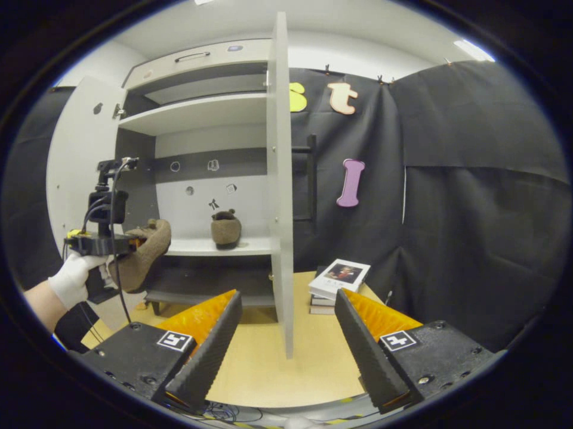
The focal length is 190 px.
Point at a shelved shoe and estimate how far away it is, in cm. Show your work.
Position in the image: (225, 228)
Endpoints: (210, 230), (241, 228)
Apparent size = sqrt((241 - 210)**2 + (230 - 228)**2) = 31 px
Physical size ~ 8.5 cm
Distance = focal length * physical size / apparent size = 190 * 8.5 / 31 = 52.1 cm
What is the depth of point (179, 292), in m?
0.516
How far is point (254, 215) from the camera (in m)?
0.748
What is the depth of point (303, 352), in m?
0.411
